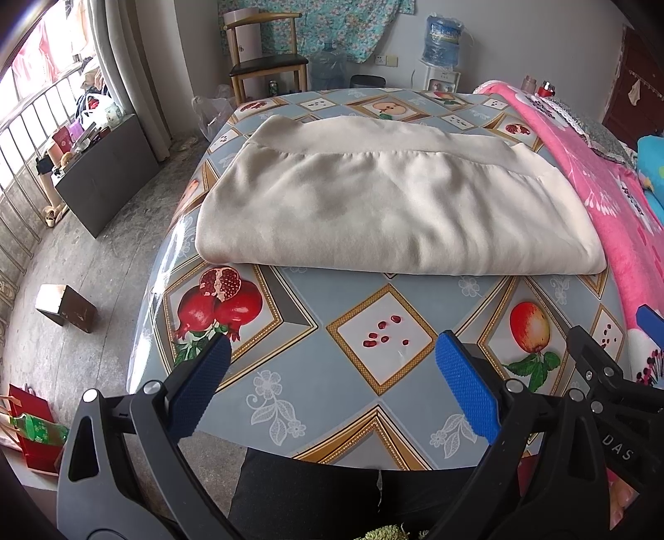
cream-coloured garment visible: Yes.
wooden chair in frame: Yes.
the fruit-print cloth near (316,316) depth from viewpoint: 8 inches.
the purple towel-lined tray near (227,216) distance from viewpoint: No purple towel-lined tray in view.
